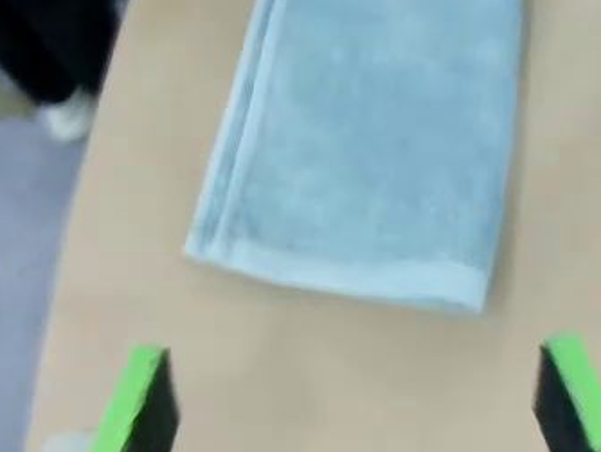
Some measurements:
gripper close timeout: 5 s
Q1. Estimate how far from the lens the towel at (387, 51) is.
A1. 39.1 cm

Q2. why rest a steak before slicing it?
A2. Resting helps the meat hold on to its juices when you cut it.

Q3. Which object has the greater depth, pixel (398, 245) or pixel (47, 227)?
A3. pixel (47, 227)

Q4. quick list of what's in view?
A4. folded blue towel, tan surface, green-and-black gripper tips, someone's shoe

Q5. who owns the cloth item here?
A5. Can't tell who owns it from a photo.

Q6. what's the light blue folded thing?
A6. a towel

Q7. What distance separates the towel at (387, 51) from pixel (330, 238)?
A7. 12.2 cm

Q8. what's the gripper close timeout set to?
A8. 5 s

